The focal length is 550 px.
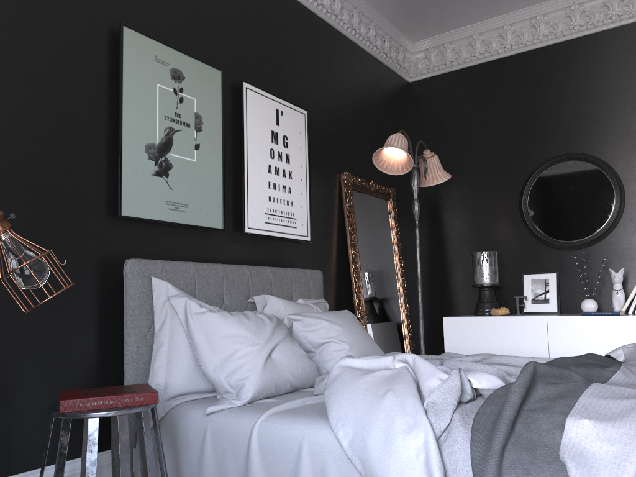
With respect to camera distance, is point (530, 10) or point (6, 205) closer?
point (6, 205)

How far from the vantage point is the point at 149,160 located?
10.1 feet

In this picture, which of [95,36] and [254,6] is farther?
[254,6]

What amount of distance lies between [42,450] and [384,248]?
350cm

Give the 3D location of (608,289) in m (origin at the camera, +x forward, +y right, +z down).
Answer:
(5.00, 2.64, 0.37)

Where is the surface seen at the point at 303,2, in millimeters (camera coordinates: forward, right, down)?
(4563, -121, -2050)

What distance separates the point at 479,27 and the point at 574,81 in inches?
45.2

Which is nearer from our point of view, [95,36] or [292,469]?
[292,469]

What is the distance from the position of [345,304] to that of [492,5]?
329cm

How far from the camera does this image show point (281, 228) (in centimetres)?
404

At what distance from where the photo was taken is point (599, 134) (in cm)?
513

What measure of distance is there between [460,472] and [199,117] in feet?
8.49

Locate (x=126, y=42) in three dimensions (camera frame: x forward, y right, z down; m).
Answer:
(3.02, -1.05, -1.14)

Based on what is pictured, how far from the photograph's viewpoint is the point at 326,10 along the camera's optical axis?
4811mm

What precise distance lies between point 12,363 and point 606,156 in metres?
5.00

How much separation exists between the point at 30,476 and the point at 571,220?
4760 mm

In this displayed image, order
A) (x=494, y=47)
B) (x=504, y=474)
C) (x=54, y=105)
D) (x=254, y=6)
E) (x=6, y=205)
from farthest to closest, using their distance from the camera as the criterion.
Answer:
1. (x=494, y=47)
2. (x=254, y=6)
3. (x=54, y=105)
4. (x=6, y=205)
5. (x=504, y=474)

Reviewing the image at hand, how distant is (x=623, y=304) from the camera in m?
4.64

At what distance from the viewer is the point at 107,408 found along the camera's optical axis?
206 centimetres

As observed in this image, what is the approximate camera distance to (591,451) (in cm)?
154

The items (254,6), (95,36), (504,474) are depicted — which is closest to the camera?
(504,474)

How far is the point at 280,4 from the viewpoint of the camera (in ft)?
14.2

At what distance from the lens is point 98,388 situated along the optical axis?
7.45 ft
